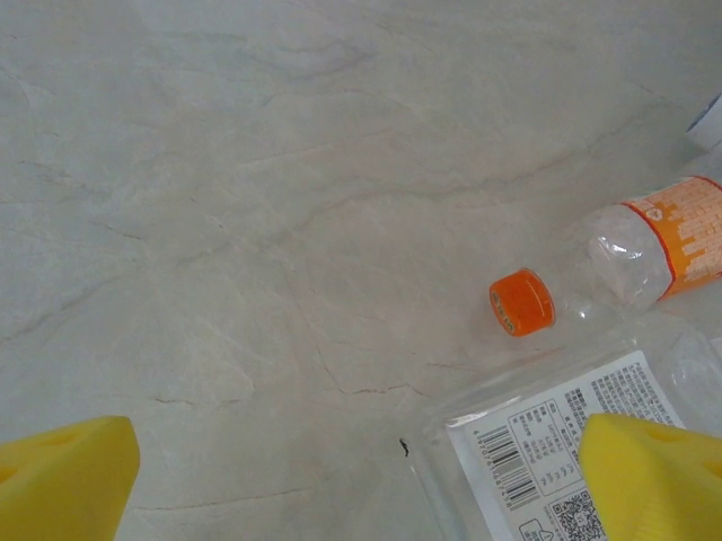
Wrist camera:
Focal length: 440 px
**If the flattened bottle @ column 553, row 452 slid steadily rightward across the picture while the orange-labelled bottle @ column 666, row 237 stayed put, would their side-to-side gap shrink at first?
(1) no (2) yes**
2

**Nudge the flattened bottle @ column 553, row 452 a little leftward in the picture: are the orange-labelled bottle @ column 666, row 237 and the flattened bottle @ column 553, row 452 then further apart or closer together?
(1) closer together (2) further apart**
2

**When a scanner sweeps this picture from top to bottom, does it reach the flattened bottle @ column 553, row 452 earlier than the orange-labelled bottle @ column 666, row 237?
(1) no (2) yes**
1

